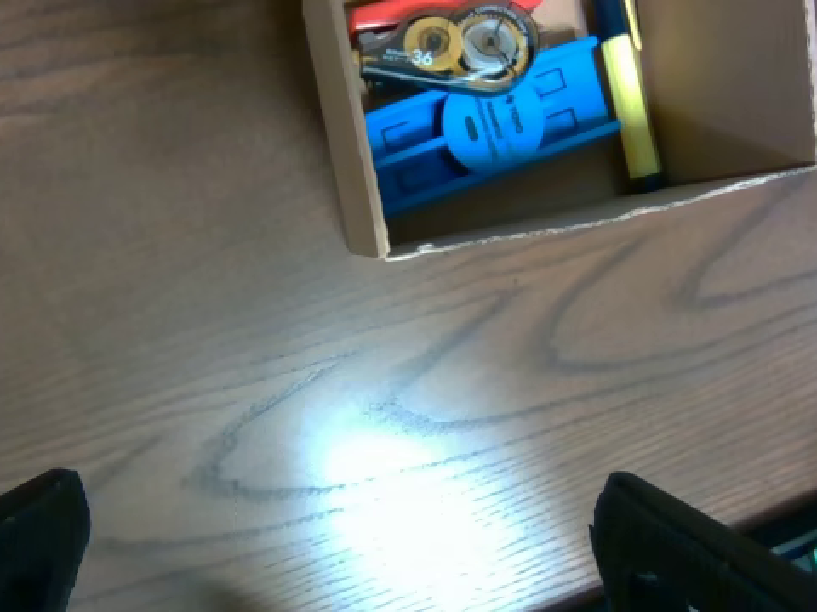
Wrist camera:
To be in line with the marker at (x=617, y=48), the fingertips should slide 149 mm right.
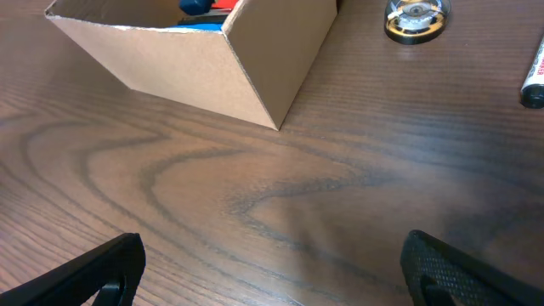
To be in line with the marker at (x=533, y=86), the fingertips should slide 159 mm right.
